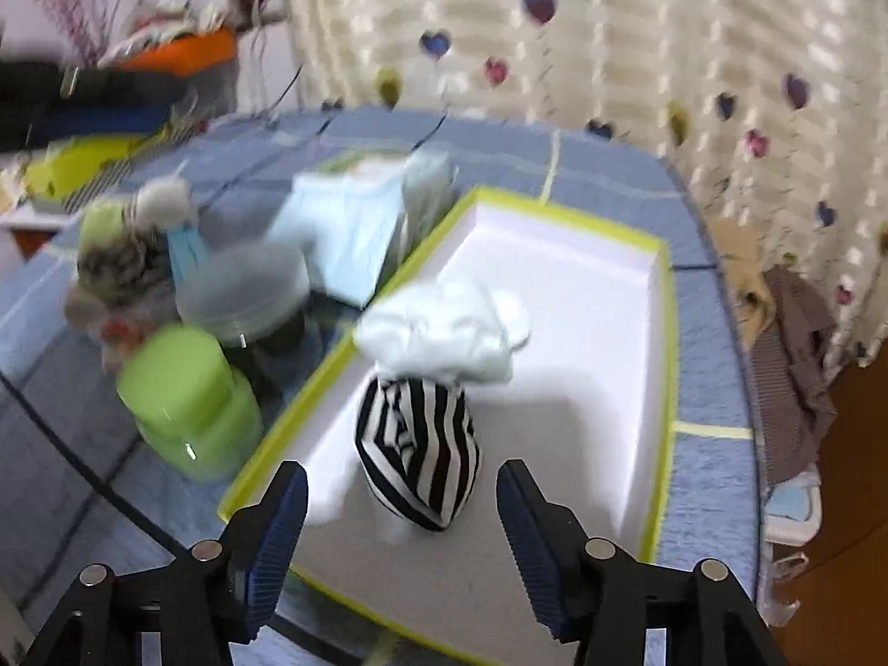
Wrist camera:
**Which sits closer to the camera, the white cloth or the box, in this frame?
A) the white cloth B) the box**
A)

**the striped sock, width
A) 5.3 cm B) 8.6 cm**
A)

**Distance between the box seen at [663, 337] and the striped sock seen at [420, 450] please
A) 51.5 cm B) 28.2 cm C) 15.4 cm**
C)

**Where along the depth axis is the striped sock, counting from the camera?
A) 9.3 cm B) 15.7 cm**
B)

